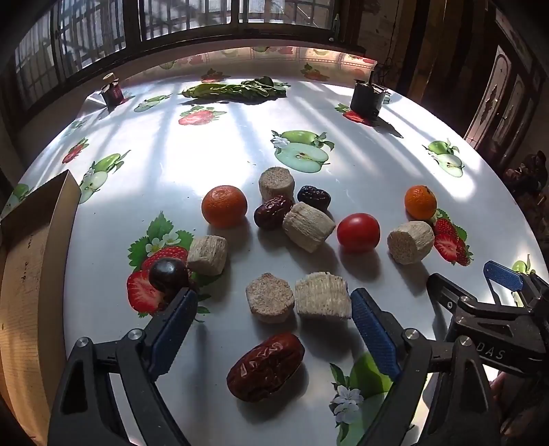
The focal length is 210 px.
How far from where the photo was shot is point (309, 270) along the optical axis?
13.7cm

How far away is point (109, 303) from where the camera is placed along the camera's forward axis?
0.111 m

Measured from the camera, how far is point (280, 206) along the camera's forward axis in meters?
0.144

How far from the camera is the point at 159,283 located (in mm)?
110

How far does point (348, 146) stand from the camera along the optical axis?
0.764 ft

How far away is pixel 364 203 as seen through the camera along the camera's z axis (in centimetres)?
17.6

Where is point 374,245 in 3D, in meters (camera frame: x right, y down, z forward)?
(0.070, 0.010, 0.134)

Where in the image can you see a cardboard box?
[31,261]

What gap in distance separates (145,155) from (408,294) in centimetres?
29.7

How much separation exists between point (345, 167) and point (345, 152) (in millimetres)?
32

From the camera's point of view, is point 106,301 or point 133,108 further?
point 133,108

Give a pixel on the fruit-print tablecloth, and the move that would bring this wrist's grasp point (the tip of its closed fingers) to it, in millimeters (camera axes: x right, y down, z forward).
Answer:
(220, 144), offset (-60, -132, 87)

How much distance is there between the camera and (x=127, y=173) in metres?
0.189

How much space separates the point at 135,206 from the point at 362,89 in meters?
0.365

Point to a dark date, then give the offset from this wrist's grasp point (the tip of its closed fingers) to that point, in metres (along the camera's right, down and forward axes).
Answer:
(313, 198), offset (0.030, -0.059, 0.026)

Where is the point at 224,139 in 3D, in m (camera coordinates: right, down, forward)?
(-0.056, -0.106, 0.224)

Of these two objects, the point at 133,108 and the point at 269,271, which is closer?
the point at 269,271

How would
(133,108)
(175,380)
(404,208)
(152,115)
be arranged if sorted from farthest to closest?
(133,108), (152,115), (404,208), (175,380)

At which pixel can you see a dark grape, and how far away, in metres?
[168,275], 0.111 metres

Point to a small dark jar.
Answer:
[112,92]

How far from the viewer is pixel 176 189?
0.574 ft

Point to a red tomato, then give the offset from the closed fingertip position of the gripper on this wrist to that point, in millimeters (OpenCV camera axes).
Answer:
(358, 232), offset (56, -34, 1)

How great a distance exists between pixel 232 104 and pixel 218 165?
174mm
